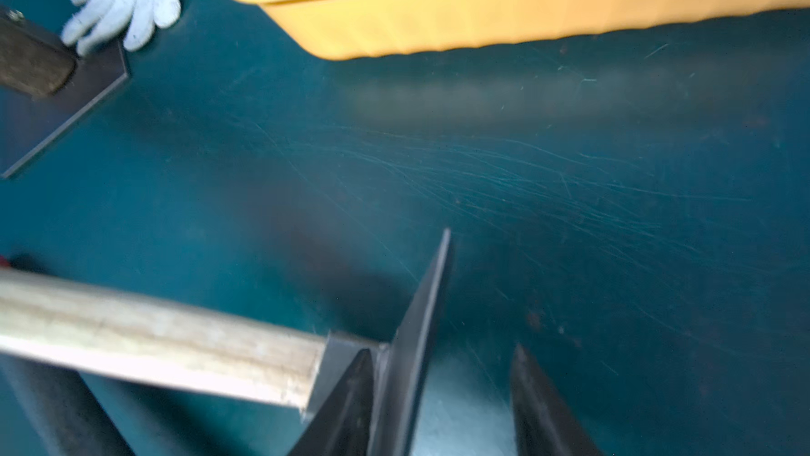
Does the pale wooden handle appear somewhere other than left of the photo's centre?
no

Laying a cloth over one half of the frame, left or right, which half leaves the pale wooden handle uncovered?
right

